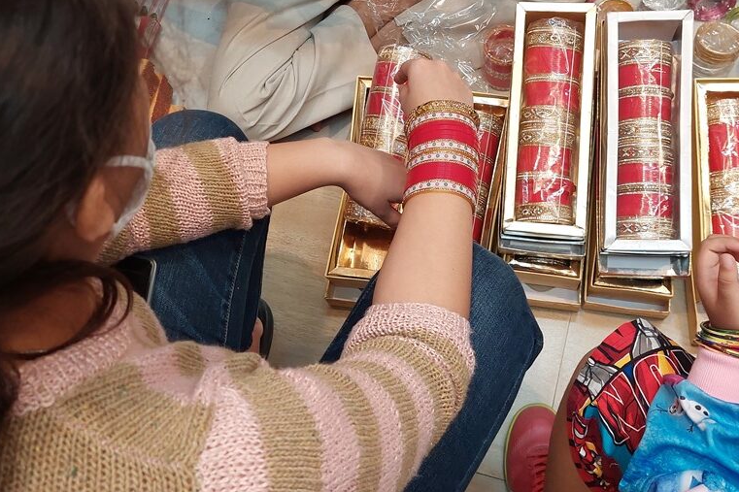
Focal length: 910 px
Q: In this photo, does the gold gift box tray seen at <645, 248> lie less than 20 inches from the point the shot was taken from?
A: no
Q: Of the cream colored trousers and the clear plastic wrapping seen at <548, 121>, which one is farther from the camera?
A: the cream colored trousers
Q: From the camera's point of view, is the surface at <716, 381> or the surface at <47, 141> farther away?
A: the surface at <716, 381>
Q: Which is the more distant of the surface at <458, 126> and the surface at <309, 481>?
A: the surface at <458, 126>
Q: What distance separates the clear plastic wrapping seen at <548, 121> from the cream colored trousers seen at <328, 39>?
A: approximately 16 inches
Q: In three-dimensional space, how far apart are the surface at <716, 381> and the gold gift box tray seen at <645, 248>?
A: approximately 10 inches
